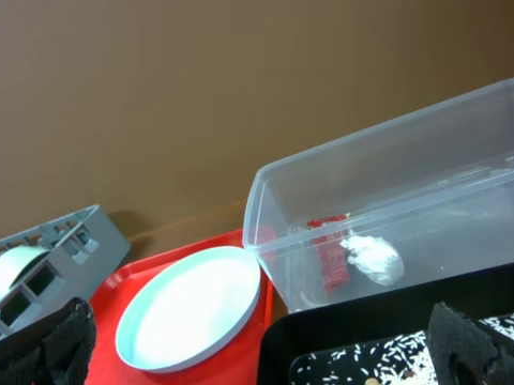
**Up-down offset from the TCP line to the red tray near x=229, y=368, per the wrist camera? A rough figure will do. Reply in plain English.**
The up/down offset of the red tray from the tool axis, in the gripper's frame, is 0.21 meters down.

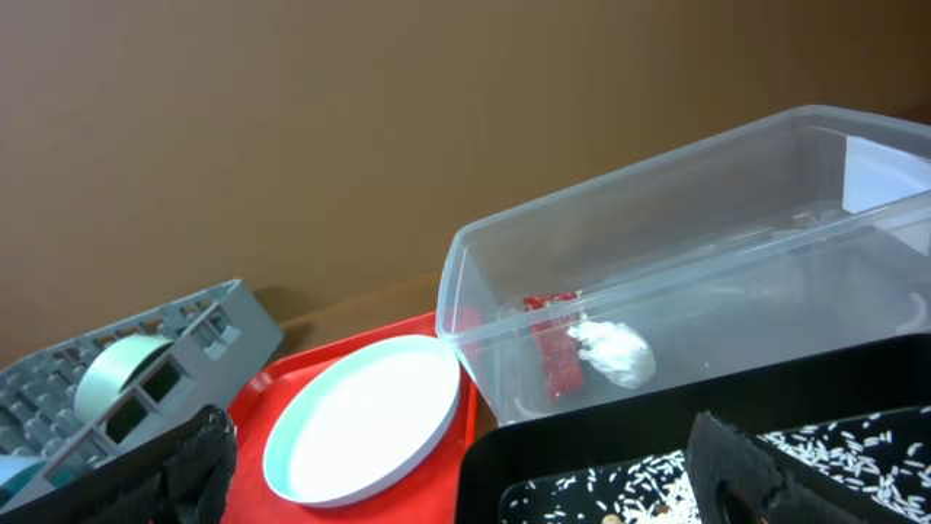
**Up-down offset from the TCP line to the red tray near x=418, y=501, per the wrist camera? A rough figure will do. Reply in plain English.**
The up/down offset of the red tray from the tool axis, in the gripper's frame, is 0.21 meters down.

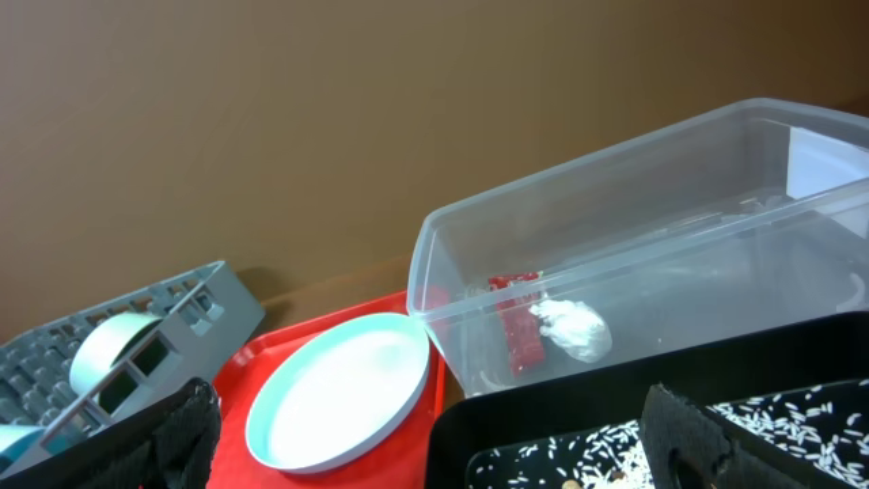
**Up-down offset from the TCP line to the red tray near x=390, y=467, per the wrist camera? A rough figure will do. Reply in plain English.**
The up/down offset of the red tray from the tool axis, in the gripper's frame, is 0.21 meters down.

